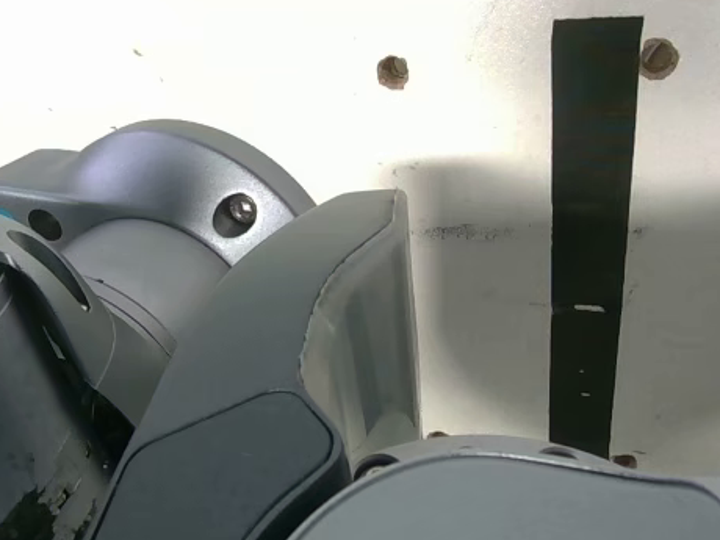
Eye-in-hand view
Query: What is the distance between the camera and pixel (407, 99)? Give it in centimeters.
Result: 16.0 centimeters.
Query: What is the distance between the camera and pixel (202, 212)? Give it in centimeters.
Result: 17.7 centimeters.
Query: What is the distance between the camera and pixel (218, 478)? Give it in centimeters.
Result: 6.8 centimeters.
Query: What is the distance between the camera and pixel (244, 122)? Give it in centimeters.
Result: 18.0 centimeters.
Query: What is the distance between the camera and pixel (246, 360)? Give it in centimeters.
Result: 8.1 centimeters.
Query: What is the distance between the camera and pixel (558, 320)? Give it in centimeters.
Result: 18.2 centimeters.
